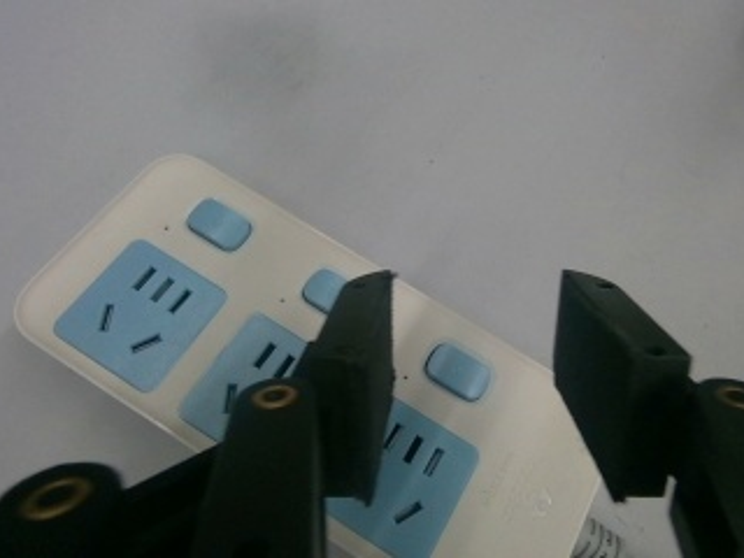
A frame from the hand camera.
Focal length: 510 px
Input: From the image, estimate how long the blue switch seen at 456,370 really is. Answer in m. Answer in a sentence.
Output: The span of the blue switch seen at 456,370 along its longest direction is 0.019 m.
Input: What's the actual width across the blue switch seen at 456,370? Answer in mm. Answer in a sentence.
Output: Width-wise, the blue switch seen at 456,370 comes in at 12 mm.
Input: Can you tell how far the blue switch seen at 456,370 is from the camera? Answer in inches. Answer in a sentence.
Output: From where the picture was taken, the blue switch seen at 456,370 is about 5.8 in away.
